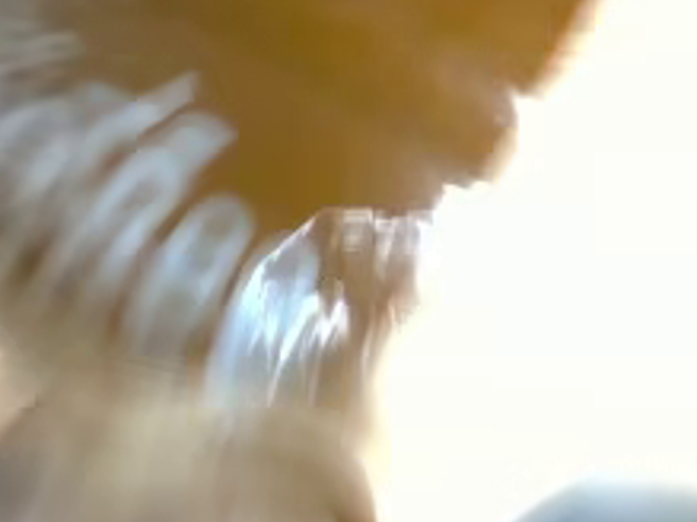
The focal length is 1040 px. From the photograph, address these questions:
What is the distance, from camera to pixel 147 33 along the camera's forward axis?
0.178 meters

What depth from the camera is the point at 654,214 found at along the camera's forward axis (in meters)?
0.197

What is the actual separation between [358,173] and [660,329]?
0.201 ft

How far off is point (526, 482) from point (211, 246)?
0.073 metres

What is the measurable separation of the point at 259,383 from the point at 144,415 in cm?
2.2

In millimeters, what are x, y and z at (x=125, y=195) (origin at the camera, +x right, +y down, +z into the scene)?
(-40, -12, 184)

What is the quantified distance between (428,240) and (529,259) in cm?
1.8

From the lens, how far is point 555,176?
192 mm

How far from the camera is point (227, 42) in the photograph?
180mm

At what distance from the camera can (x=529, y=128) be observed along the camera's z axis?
18.9 cm

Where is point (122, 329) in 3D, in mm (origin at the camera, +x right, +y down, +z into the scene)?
(-42, 13, 189)

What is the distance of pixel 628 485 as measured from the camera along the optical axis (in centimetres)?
20.6

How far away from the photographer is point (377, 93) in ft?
0.606

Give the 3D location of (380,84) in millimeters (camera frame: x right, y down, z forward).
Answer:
(4, -30, 184)

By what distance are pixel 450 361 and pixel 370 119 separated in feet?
0.150

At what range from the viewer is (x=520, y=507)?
20.3 centimetres

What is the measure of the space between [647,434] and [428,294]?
49 mm

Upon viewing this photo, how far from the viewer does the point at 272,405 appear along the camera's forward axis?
193 millimetres
